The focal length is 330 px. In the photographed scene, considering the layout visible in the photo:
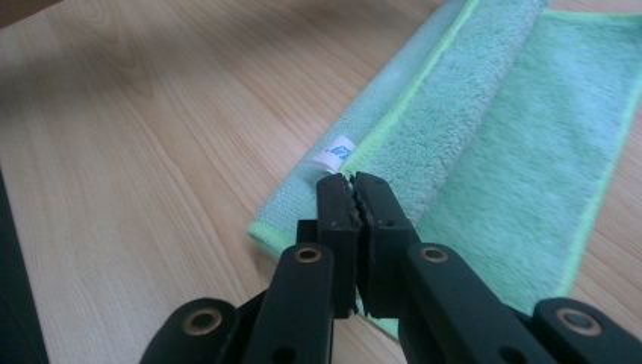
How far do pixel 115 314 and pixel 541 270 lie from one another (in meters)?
0.198

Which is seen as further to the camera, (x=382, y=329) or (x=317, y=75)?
(x=317, y=75)

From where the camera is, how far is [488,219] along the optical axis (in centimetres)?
16.3

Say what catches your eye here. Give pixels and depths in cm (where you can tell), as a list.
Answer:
- towel (530, 152): 18.1 cm
- white label (333, 155)

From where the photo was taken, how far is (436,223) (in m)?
0.164

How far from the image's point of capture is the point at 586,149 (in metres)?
0.179

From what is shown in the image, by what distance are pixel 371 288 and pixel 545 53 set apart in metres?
0.227

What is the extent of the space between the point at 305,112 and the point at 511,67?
13.9 centimetres

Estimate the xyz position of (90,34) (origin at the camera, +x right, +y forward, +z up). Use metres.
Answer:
(-0.191, 0.270, 0.122)

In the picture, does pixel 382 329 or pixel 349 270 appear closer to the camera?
pixel 349 270

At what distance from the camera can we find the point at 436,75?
190mm

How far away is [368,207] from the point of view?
88 mm

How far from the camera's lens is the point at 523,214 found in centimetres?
16.3

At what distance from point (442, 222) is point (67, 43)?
1.036 feet

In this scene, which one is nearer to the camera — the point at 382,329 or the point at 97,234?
the point at 382,329

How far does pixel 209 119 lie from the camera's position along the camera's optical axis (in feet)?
0.694

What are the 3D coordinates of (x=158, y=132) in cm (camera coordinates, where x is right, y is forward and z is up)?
(-10.3, 20.9, 3.1)

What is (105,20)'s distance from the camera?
27.9 cm
